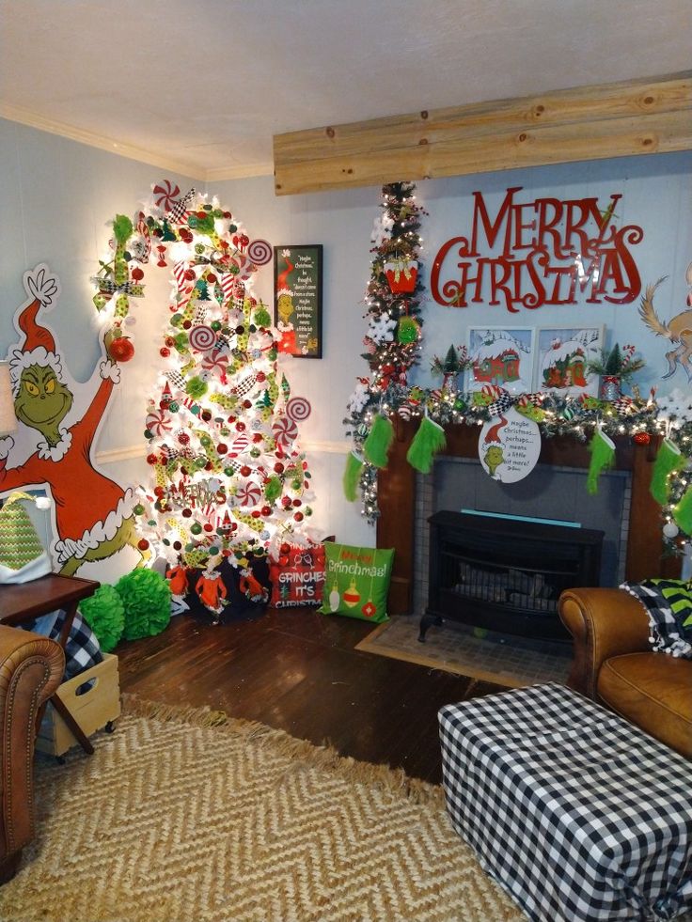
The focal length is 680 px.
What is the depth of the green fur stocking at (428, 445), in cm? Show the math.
Endpoints: (438, 424), (416, 471)
Physical size ≈ 28.1 cm
Size in pixels = √((438 - 416)² + (471 - 424)²) = 52 px
Distance from the camera = focal length · physical size / size in pixels = 680 · 28.1 / 52 = 367.5 cm
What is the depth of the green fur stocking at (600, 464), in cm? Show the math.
Endpoints: (598, 426), (594, 493)
Physical size ≈ 32.0 cm
Size in pixels = √((598 - 594)² + (493 - 426)²) = 67 px
Distance from the camera = focal length · physical size / size in pixels = 680 · 32.0 / 67 = 324.8 cm
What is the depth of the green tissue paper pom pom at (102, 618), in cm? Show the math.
Endpoints: (88, 597), (116, 647)
Physical size ≈ 29.4 cm
Size in pixels = √((116 - 88)² + (647 - 597)²) = 57 px
Distance from the camera = focal length · physical size / size in pixels = 680 · 29.4 / 57 = 350.7 cm
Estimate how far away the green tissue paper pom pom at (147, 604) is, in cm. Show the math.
Endpoints: (143, 567), (143, 639)
Physical size ≈ 39.2 cm
Size in pixels = 639 - 567 = 72 px
Distance from the camera = focal length · physical size / size in pixels = 680 · 39.2 / 72 = 370.2 cm
